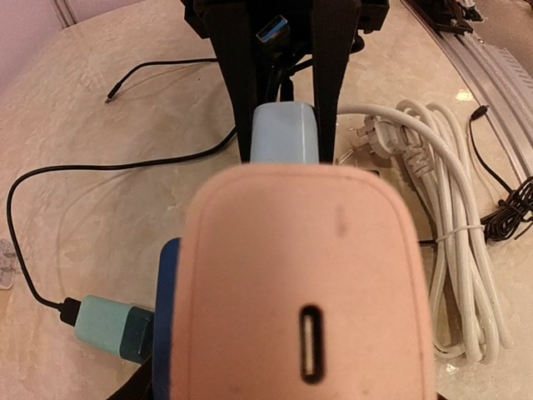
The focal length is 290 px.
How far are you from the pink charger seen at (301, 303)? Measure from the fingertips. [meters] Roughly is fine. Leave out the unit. 0.06
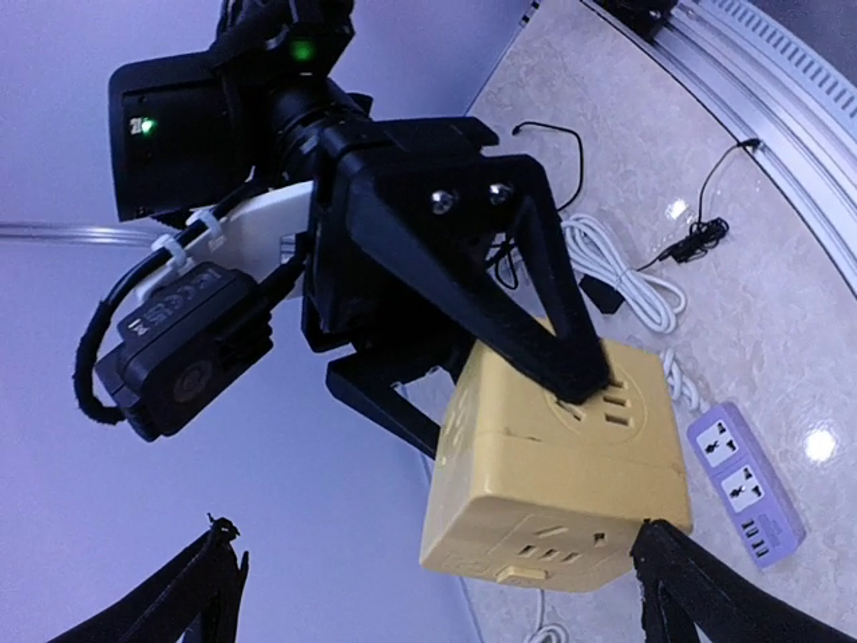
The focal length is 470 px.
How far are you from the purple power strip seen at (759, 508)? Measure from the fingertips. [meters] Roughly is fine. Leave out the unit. 0.38
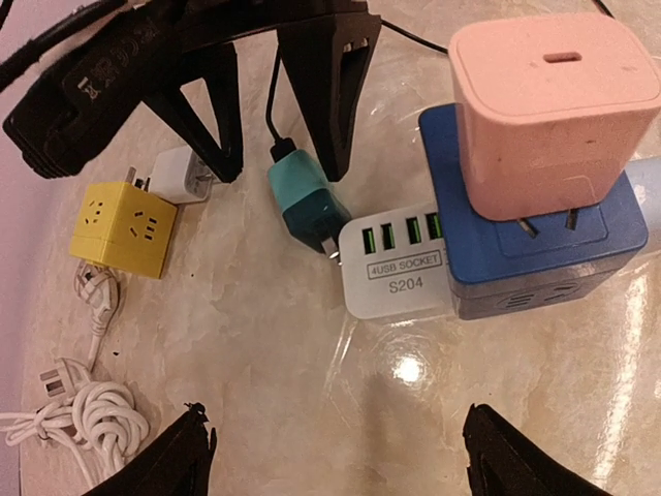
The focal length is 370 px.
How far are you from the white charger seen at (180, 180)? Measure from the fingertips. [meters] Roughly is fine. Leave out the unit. 0.21
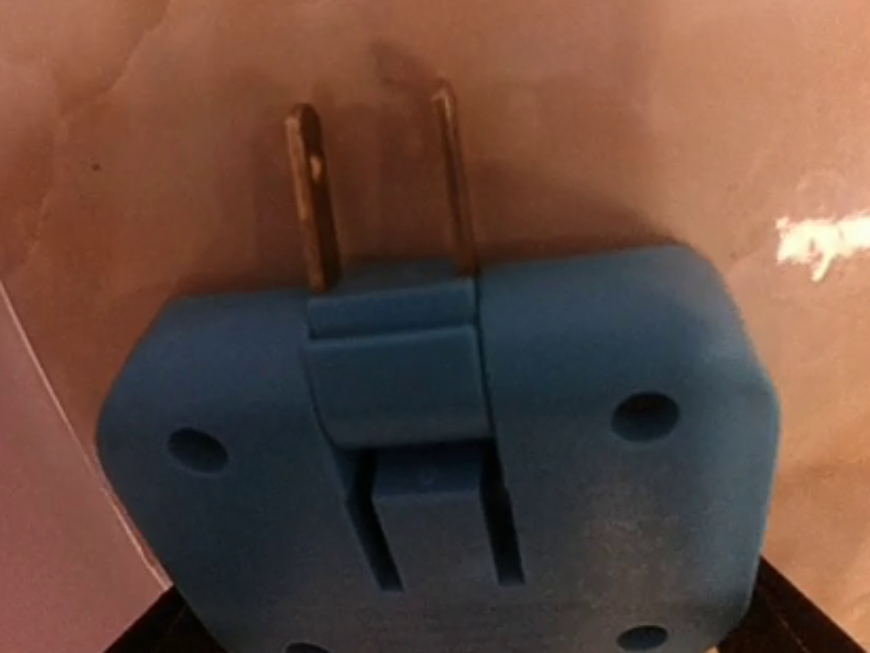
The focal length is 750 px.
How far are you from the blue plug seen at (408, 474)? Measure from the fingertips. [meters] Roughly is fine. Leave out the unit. 0.04
